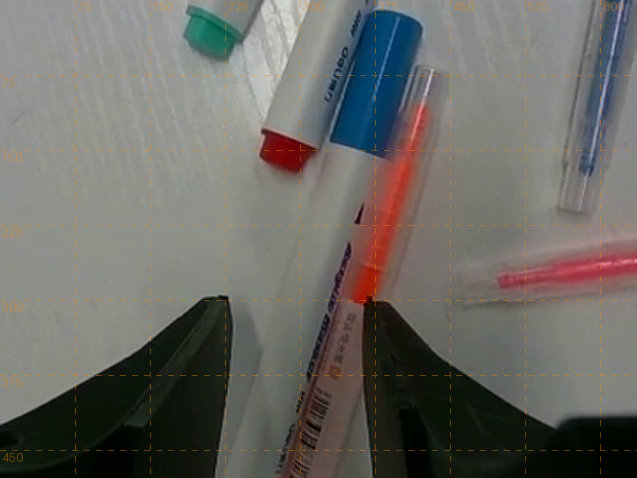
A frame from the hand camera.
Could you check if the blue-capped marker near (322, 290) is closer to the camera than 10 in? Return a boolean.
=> true
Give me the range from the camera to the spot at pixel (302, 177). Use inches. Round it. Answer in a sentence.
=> Looking through the camera, the spot at pixel (302, 177) is about 6 in away.
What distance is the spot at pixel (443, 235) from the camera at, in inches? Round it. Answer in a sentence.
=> Seen from the camera, the spot at pixel (443, 235) lies at a depth of 6 in.
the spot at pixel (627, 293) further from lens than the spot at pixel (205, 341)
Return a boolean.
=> true
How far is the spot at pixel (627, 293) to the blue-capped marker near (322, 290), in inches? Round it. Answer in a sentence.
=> A string stretched from the spot at pixel (627, 293) to the blue-capped marker near (322, 290) would measure 3 in.
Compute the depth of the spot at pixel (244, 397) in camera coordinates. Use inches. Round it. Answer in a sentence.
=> The estimated depth of the spot at pixel (244, 397) from the camera is 6 in.
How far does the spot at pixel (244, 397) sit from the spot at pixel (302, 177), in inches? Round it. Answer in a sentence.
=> The distance separating the spot at pixel (302, 177) and the spot at pixel (244, 397) is roughly 2 in.
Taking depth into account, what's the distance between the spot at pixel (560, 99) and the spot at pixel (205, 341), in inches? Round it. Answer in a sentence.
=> The real-world distance between the spot at pixel (560, 99) and the spot at pixel (205, 341) is approximately 4 in.
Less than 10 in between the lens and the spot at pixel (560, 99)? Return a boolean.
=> true
